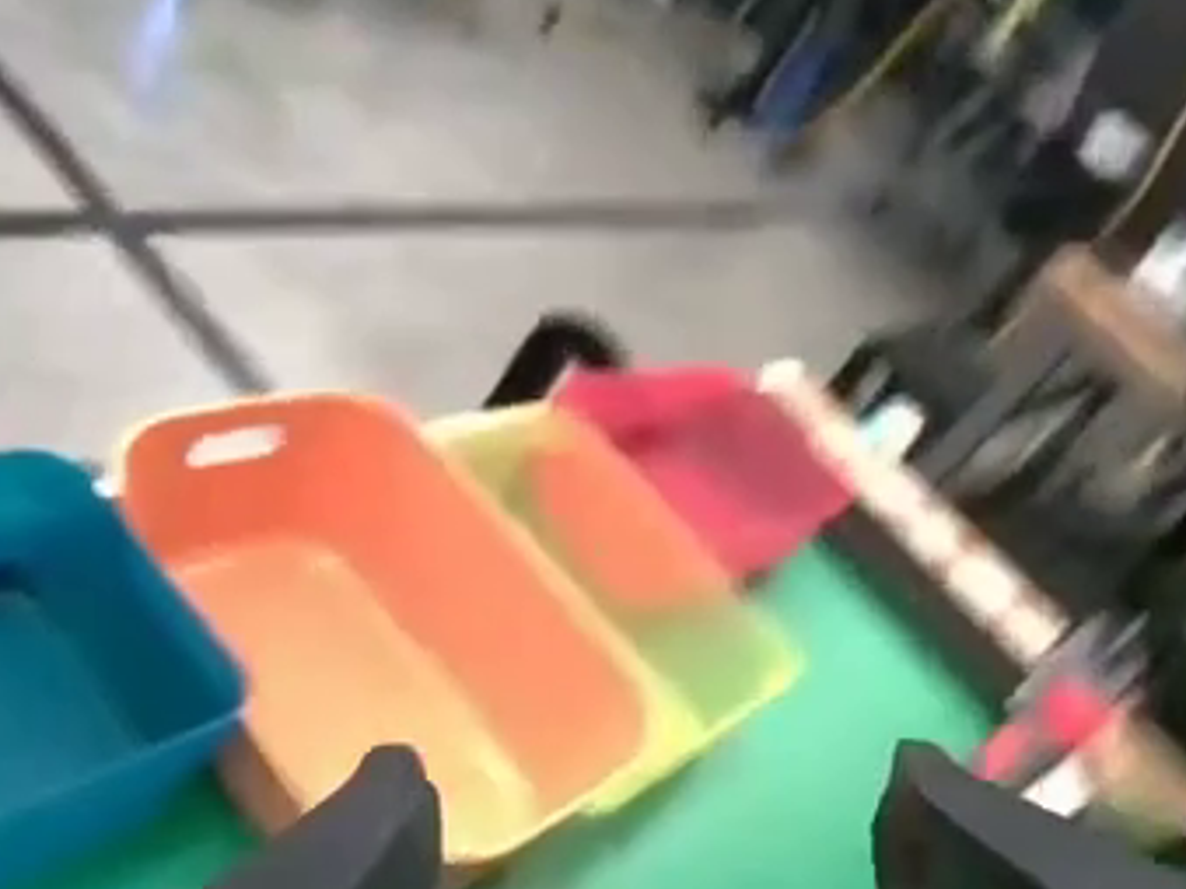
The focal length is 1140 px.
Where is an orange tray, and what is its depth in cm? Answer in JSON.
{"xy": [411, 635], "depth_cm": 51.1}
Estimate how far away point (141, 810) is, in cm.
37.6
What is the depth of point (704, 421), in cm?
77.1
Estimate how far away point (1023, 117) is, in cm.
384.8
